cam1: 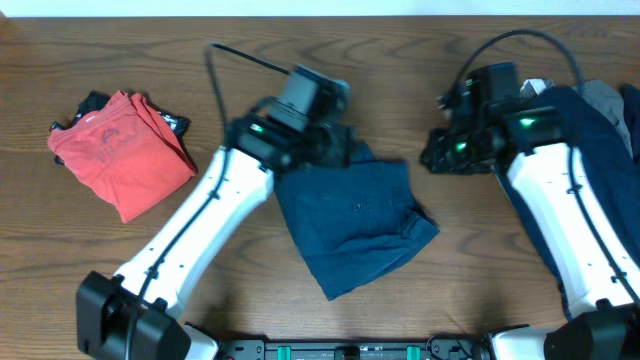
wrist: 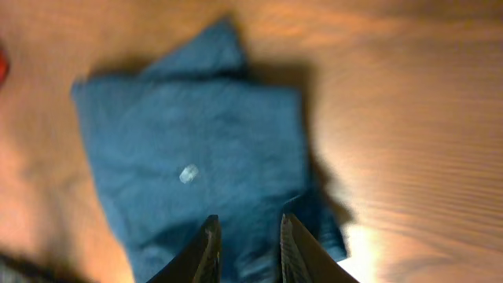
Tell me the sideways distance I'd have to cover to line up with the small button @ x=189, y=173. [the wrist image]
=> Left by 6.4 cm
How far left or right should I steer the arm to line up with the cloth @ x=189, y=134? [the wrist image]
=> Left by 6.1 cm
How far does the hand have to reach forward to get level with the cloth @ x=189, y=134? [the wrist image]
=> 16.5 cm
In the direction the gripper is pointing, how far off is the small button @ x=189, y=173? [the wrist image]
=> 15.9 cm
